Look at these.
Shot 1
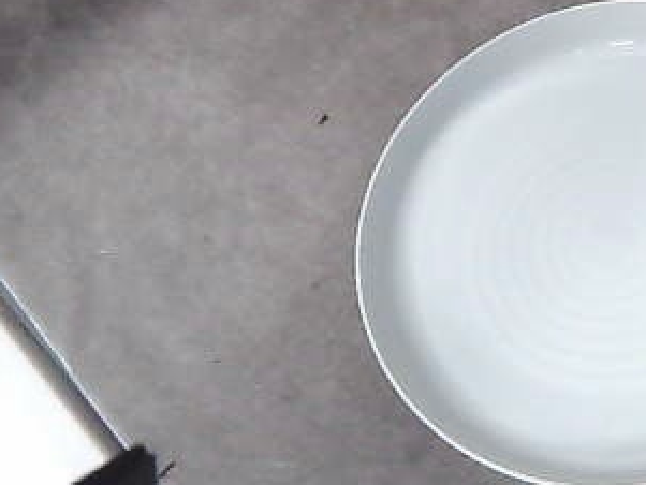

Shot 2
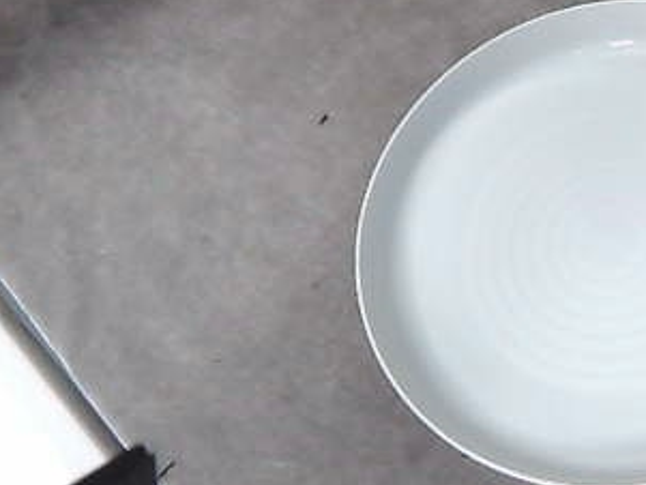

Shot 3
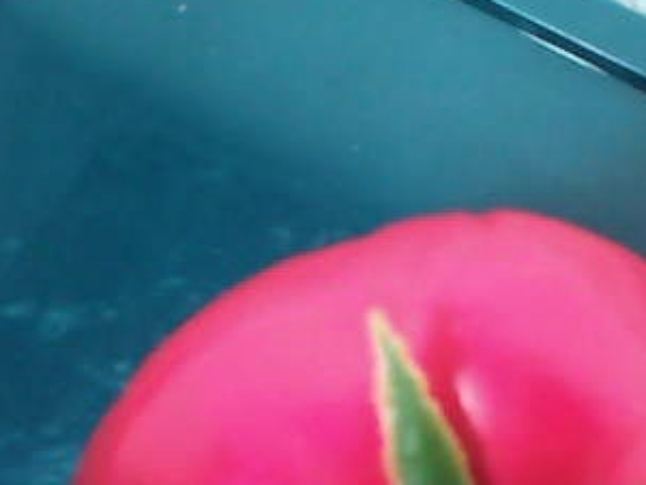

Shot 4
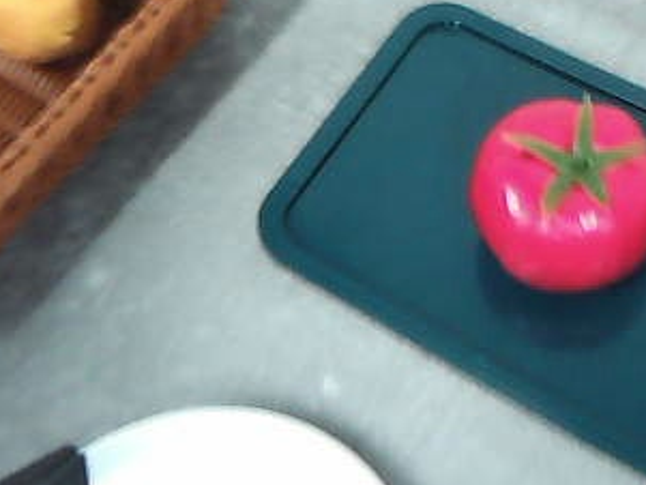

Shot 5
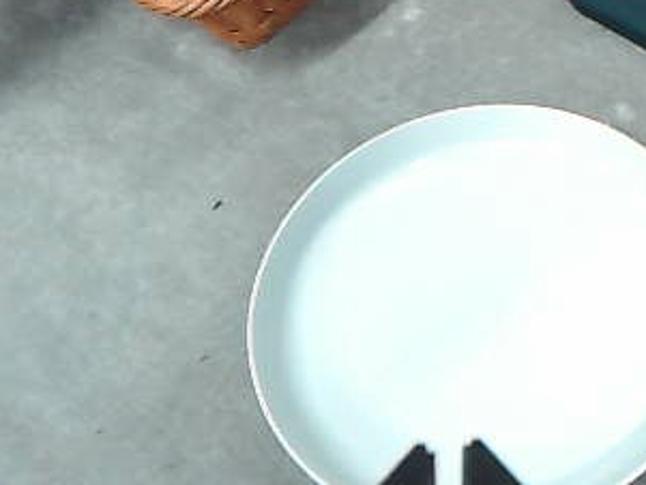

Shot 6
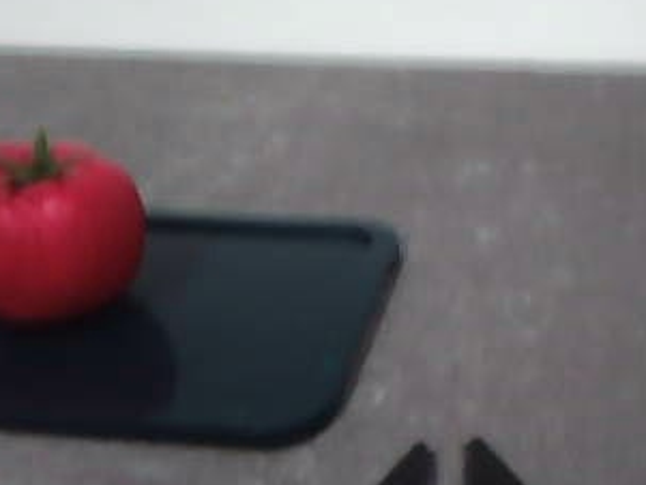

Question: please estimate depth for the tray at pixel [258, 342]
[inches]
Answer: 15.4

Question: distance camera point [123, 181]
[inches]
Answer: 16.2

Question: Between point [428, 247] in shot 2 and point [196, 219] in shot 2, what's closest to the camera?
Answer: point [428, 247] in shot 2

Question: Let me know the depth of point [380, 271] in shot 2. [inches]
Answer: 14.4

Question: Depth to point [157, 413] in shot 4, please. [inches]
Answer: 17.0

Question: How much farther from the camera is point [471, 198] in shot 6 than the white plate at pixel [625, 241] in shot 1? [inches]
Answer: 6.6

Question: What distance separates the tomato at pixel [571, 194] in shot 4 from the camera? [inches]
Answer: 14.2

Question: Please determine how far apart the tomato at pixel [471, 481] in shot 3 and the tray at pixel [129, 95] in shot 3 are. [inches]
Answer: 4.2

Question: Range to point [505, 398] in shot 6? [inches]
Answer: 14.0

